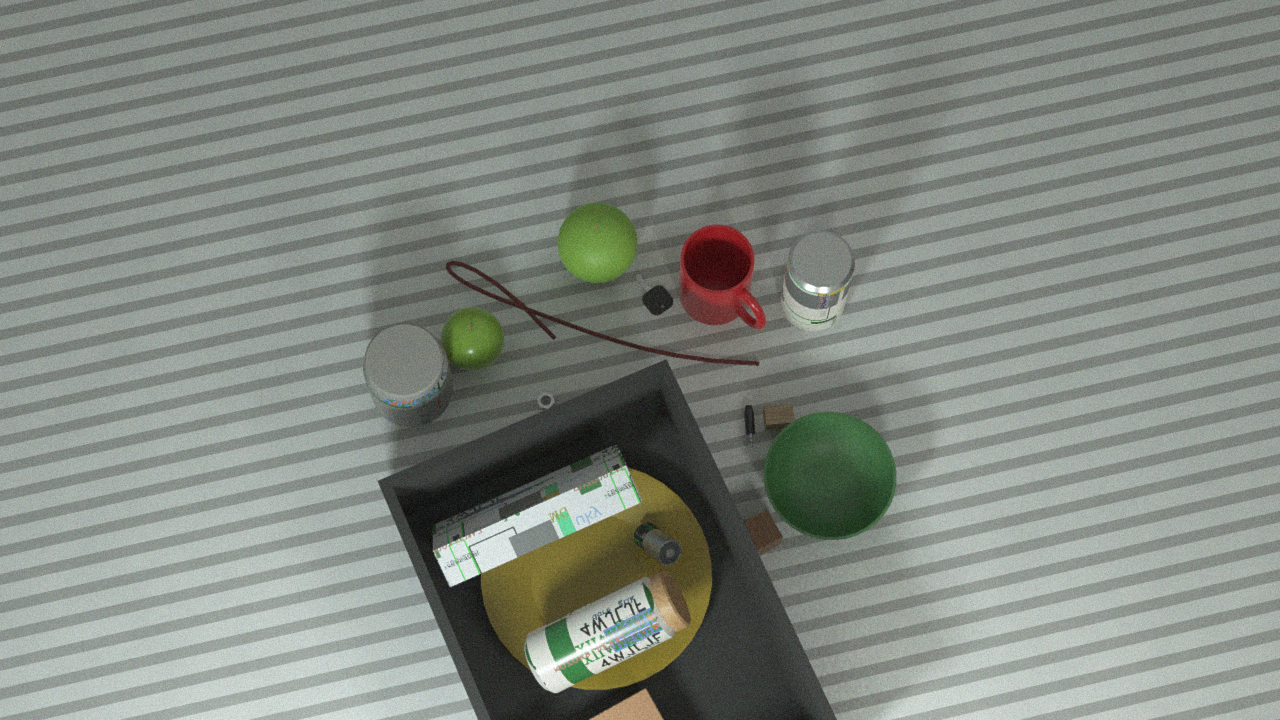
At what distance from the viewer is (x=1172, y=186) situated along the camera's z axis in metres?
2.295

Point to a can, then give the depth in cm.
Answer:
(817, 280), 213.0 cm

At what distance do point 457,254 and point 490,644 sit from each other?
1.353 ft

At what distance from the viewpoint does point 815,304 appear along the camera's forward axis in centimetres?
216.2

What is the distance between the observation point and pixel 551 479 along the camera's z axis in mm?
2121

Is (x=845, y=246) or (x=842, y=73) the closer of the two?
(x=845, y=246)

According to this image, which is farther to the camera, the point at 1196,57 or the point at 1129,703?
the point at 1196,57

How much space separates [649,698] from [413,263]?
0.523 meters

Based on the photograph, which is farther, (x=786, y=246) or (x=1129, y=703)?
(x=786, y=246)

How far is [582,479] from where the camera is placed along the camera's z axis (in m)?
2.074

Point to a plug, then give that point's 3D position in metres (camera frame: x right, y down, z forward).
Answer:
(749,423), at (0.110, 0.064, 2.201)

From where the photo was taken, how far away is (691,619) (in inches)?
83.69

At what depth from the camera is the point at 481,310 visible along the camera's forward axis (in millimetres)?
2198

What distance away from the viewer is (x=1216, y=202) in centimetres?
228.9

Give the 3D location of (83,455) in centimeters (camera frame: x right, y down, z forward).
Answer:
(-56.0, 9.6, 220.0)

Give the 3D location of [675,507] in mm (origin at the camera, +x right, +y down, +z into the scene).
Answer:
(35, 146, 2161)

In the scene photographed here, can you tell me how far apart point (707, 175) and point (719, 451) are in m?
0.302

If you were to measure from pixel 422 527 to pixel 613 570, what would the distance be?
0.641 feet

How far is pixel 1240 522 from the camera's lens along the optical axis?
7.150 feet
